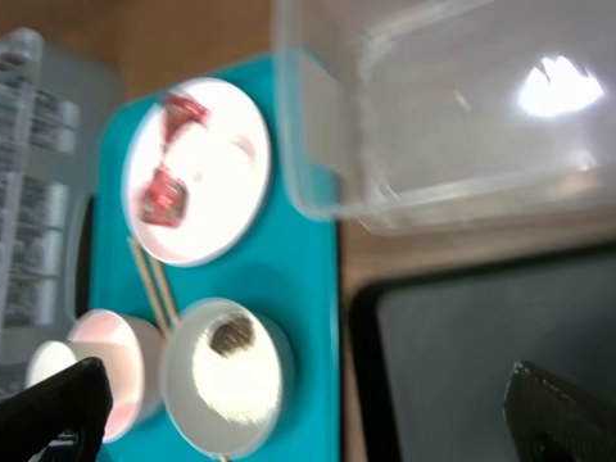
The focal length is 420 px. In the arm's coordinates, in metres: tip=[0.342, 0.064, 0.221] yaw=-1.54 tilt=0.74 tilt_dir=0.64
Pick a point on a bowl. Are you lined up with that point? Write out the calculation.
Bowl: pixel (220, 436)
Where the gripper would land if it went straight down: (457, 325)
Error right in the image ≈ -0.187 m
Error up in the image ≈ -0.095 m
Image right, in the arm's axes = (cos(yaw), sin(yaw)) = (cos(-1.54), sin(-1.54)) = (0.031, -1.000)
Image up, in the arm's axes = (-sin(yaw), cos(yaw)) = (1.000, 0.031)
Move = error right × image right + error up × image up = -0.187 × (0.031, -1.000) + (-0.095) × (1.000, 0.031) = (-0.101, 0.184) m
Goal = tip + move = (0.342, 0.064) + (-0.101, 0.184) = (0.241, 0.248) m
Distance to move = √((-0.101)² + 0.184²) = 0.210 m
Lined up (within 0.02 m)? 0.210 ≥ 0.02, so no
